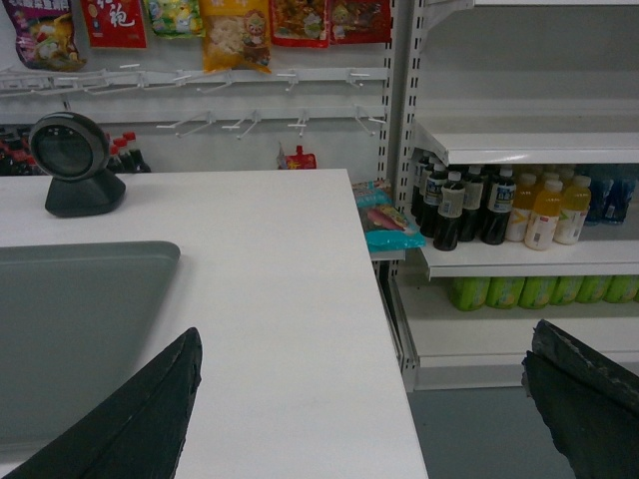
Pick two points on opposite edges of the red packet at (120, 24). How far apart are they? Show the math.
Physical size ≈ 14.2 cm
Opposite edges: (86, 24), (144, 24)
Apparent size = 144 - 86 = 58 px
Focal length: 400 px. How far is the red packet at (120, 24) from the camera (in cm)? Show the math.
Distance = focal length × physical size / apparent size = 400 × 14.2 / 58 = 97.9 cm
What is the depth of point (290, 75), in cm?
107.0
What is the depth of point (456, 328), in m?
1.18
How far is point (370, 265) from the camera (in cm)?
45.7
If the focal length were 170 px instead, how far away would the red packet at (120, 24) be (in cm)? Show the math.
Distance = focal length × physical size / apparent size = 170 × 14.2 / 58 = 41.6 cm
